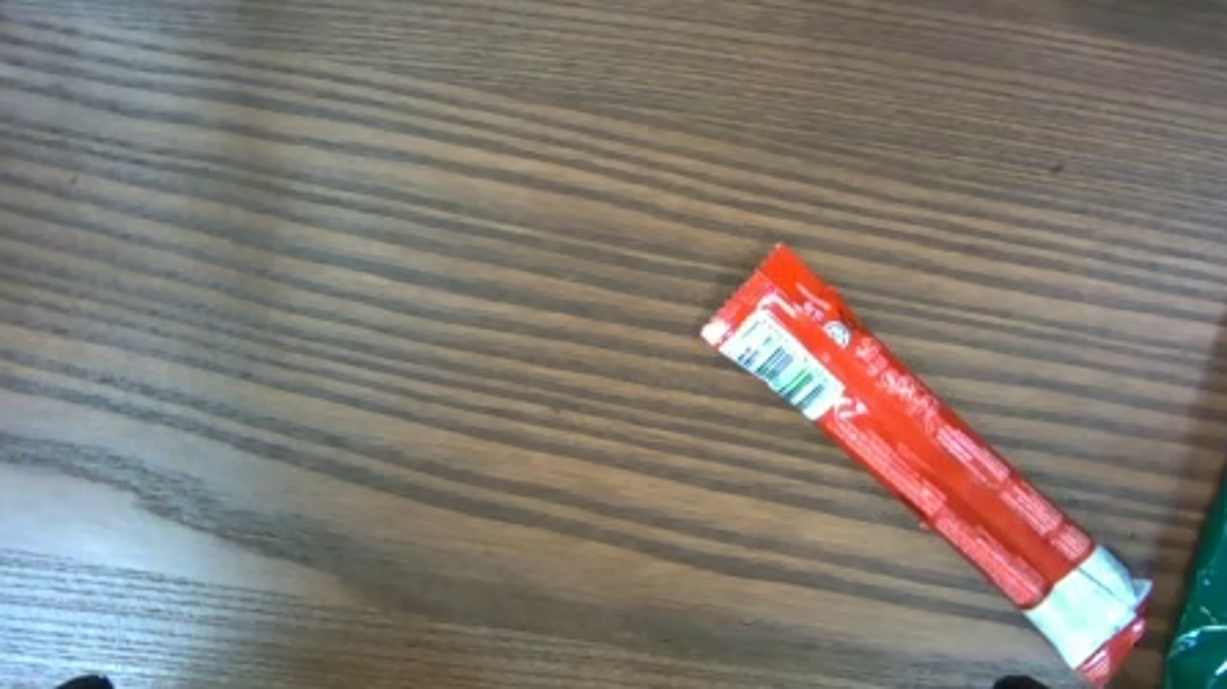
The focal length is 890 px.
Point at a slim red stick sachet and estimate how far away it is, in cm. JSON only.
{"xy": [789, 330], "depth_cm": 24.5}
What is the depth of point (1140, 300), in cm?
24.6
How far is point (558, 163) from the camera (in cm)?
24.4
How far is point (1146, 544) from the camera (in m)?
0.26
